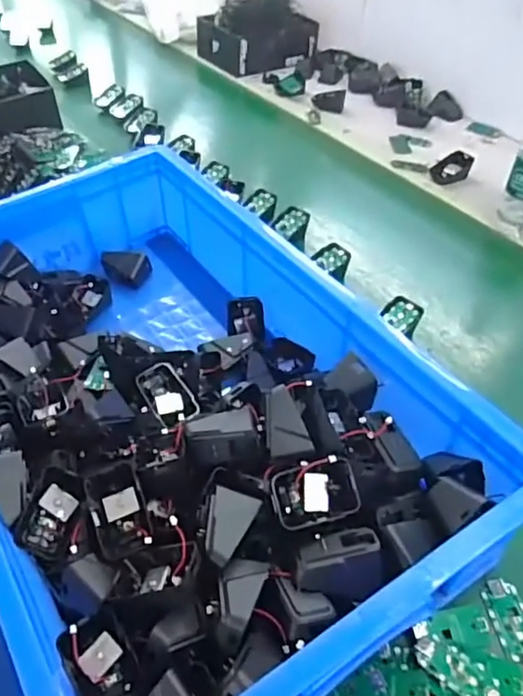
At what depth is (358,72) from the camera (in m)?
1.372

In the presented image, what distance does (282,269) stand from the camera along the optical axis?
655 mm

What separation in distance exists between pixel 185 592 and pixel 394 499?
19.7 cm

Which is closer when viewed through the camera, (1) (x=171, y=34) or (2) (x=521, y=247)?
(2) (x=521, y=247)

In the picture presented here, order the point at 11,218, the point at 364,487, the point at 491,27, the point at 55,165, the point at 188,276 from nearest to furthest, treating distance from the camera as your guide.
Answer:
the point at 364,487, the point at 11,218, the point at 188,276, the point at 55,165, the point at 491,27

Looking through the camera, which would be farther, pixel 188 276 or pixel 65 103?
pixel 65 103

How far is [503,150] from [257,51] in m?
0.650

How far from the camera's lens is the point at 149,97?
1906 millimetres

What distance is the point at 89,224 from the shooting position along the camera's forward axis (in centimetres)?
79.7

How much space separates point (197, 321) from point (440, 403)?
1.181 ft

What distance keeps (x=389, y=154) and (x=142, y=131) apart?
18.91 inches

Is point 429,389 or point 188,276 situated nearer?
point 429,389

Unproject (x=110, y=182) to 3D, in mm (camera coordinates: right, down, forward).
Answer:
(-209, -228, 783)

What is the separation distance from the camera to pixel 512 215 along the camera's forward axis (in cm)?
94.9

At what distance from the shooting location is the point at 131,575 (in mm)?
435

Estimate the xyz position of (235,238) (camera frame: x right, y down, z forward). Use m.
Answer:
(-0.032, -0.133, 0.703)

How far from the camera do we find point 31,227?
0.750 m

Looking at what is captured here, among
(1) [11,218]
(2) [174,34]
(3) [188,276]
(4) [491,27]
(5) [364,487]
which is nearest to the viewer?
(5) [364,487]

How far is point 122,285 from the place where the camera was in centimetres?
78.7

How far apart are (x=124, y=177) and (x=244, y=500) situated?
519 millimetres

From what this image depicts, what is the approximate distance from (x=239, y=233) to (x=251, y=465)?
30.1 centimetres

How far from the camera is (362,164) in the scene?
1145 millimetres

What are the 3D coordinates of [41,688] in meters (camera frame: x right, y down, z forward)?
(-0.135, 0.209, 0.346)
